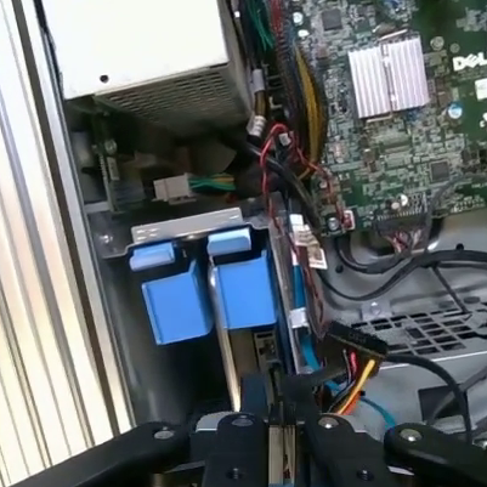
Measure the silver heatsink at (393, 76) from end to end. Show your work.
Real size ≈ 4.3 cm
Opposite edges: (353, 84), (424, 71)
Size in the image = √((424 − 353)² + (84 − 71)²) = 72 px
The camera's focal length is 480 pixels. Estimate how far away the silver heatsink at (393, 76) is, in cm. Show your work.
Depth = focal length × real size / size in the image = 480 × 4.3 / 72 = 28.7 cm
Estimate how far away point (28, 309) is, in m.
0.373
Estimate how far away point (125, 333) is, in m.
0.200
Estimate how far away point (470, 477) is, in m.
0.089
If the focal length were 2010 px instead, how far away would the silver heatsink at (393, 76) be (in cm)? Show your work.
Depth = focal length × real size / size in the image = 2010 × 4.3 / 72 = 120.0 cm
